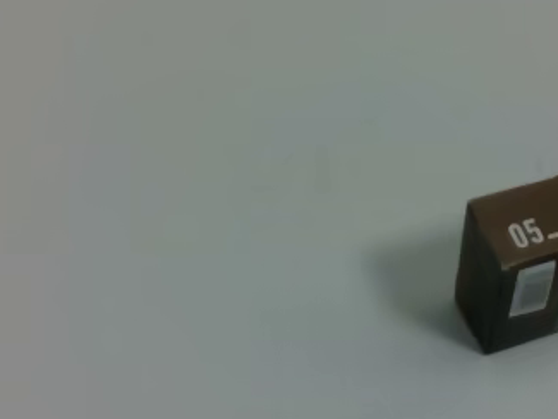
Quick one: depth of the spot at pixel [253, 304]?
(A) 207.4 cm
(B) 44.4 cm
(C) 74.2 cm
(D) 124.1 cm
(B) 44.4 cm
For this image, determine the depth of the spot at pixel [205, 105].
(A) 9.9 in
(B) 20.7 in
(B) 20.7 in
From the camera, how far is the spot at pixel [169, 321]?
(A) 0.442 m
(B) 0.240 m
(A) 0.442 m
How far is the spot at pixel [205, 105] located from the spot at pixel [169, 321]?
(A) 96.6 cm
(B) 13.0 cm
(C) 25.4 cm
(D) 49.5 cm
(B) 13.0 cm
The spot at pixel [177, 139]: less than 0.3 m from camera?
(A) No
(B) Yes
(A) No
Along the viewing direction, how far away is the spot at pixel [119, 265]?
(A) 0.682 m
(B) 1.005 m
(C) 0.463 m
(C) 0.463 m
